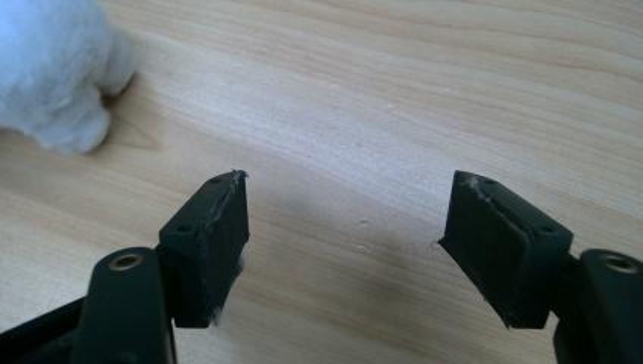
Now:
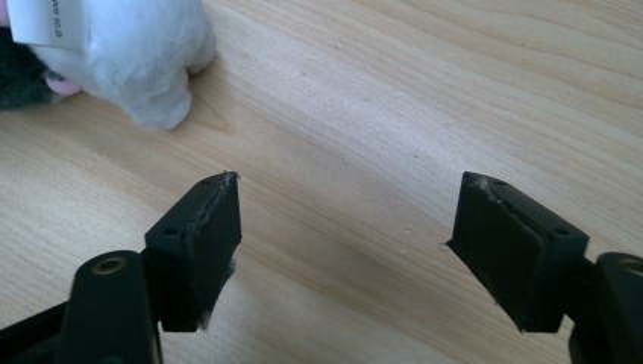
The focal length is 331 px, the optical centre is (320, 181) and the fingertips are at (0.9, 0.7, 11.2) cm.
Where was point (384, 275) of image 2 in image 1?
[344, 276]
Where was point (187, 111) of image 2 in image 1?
[105, 131]
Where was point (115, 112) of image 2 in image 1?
[22, 143]
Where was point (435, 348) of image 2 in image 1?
[417, 353]
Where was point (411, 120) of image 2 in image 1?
[349, 110]
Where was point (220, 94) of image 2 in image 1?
[145, 113]
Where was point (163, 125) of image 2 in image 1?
[76, 147]
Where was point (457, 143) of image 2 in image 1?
[400, 125]
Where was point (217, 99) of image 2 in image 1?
[142, 118]
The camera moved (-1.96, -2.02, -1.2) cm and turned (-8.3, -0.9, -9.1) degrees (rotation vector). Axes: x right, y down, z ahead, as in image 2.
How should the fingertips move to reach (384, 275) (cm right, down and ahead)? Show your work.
In image 1: (344, 276)
Lens distortion: small
Without the rotation = (344, 276) rotated by (8.3, 0.9, 9.1) degrees = (337, 229)
Disparity in x = 337 - 384 = -47 px
Pixels from centre = 337 - 320 = 17 px
Depth = (focal length * move right - pixels from centre * move ahead) / disparity = (331 * (-1.96) - 17 * (-1.2)) / (-47) = (-648.76 - (-20.4)) / (-47) = -628.36 / (-47) = 13.4 cm
Right of the camera = (x - centre x) * depth / focal length = (384 - 320) * 13.4 / 331 = 2.6 cm
Down from the camera = (y - centre y) * depth / focal length = (275 - 181) * 13.4 / 331 = 3.8 cm
From the fingertips = (right, down, depth) - fingertips = (2.6, 3.8, 13.4) - (0.9, 0.7, 11.2) = (1.7, 3.1, 2.2) cm
Between the fingers? no
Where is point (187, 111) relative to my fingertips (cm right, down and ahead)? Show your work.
In image 1: (105, 131)
Lens distortion: small
Without the rotation = (105, 131) rotated by (8.3, 0.9, 9.1) degrees = (118, 47)
Disparity in x = 118 - 187 = -69 px
Pixels from centre = 118 - 320 = -202 px
Depth = (focal length * move right - pixels from centre * move ahead) / disparity = (331 * (-1.96) - (-202) * (-1.2)) / (-69) = (-648.76 - 242.4) / (-69) = -891.16 / (-69) = 12.9 cm
Right of the camera = (x - centre x) * depth / focal length = (187 - 320) * 12.9 / 331 = -5.2 cm
Down from the camera = (y - centre y) * depth / focal length = (111 - 181) * 12.9 / 331 = -2.7 cm
From the fingertips = (right, down, depth) - fingertips = (-5.2, -2.7, 12.9) - (0.9, 0.7, 11.2) = (-6.1, -3.4, 1.7) cm
Between the fingers? no
